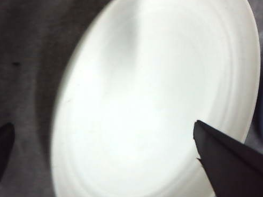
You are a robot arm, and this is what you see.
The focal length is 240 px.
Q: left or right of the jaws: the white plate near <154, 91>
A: right
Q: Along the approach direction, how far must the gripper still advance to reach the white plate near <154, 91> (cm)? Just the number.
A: 6.1
